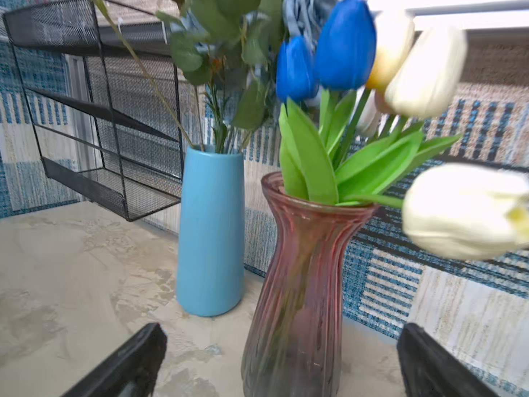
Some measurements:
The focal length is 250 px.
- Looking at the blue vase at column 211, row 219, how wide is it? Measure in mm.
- 84 mm
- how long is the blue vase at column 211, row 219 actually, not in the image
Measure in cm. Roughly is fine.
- 21 cm
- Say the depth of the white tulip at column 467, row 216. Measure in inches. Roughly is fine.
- 3 in
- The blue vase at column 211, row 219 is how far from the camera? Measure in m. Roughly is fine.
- 0.30 m
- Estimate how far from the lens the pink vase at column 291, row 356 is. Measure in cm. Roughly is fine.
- 22 cm
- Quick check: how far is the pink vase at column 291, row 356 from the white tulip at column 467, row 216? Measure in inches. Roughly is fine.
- 8 in
